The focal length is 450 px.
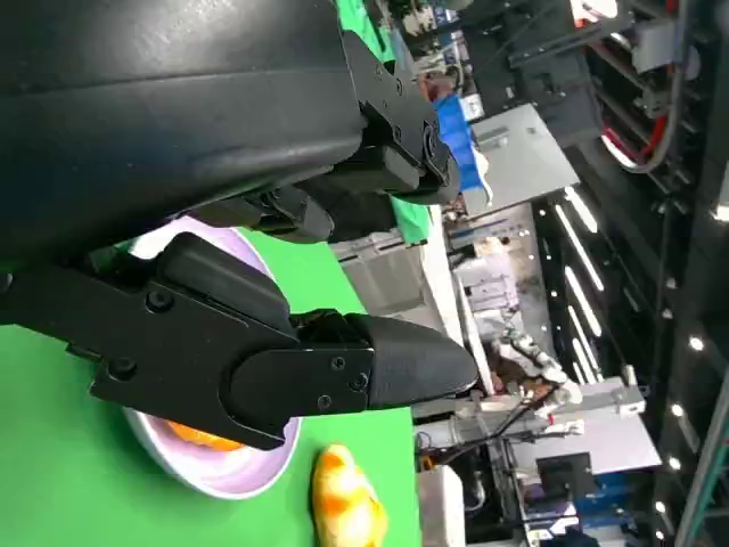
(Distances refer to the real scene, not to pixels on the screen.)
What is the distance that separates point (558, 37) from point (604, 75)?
400.1 cm

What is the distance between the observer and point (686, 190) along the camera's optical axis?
407.4 cm

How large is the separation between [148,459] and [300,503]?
173 mm

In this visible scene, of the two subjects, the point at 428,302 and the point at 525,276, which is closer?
the point at 428,302

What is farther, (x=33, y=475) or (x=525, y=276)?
(x=525, y=276)

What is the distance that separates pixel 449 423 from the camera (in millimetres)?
2902

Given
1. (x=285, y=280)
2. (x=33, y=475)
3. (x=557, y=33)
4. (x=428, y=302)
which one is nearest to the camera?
(x=33, y=475)

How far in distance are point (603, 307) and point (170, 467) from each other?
598.1 cm

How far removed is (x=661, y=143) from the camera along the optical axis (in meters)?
4.18

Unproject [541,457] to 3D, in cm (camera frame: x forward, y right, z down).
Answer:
(355.7, 136.4, 146.1)

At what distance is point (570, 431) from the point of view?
3222 millimetres

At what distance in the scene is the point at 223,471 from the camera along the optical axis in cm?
28.6

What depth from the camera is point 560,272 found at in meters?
5.61

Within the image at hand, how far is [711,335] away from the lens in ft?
12.24

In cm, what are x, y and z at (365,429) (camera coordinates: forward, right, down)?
(57.4, -0.7, 19.7)

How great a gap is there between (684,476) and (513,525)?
2.27 meters

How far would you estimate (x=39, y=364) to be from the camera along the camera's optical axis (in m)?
0.20

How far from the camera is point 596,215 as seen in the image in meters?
5.38

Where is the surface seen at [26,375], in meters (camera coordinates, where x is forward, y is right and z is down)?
(0.197, -0.153, 0.045)

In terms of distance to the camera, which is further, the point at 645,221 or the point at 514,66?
the point at 645,221

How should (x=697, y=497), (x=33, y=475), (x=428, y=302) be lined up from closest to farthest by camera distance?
(x=33, y=475)
(x=428, y=302)
(x=697, y=497)

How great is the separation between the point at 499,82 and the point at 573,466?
285.8 centimetres

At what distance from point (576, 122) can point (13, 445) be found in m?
2.46
